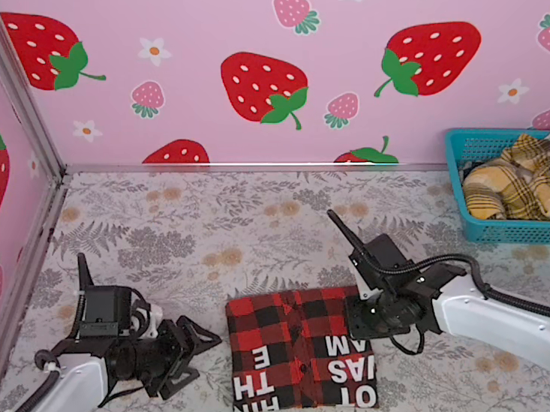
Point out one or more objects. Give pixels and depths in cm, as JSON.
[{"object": "teal plastic basket", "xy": [465, 145], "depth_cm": 118.0}, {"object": "yellow plaid shirt", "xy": [532, 181], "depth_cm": 107.6}]
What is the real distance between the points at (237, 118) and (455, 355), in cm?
64.4
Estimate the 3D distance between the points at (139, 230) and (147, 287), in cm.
14.2
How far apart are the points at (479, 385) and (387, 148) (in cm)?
55.0
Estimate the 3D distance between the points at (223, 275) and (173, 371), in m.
0.300
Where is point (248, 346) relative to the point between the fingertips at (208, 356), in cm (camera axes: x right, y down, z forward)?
6.1, -0.5, 4.8
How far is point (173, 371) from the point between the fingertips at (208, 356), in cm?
9.7
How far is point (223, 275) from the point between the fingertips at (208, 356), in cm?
21.7
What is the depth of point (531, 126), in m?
1.195
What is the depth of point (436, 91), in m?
1.129
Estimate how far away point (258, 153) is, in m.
1.242
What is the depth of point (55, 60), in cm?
106.2
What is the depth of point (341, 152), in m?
1.240
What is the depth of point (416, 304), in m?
0.663
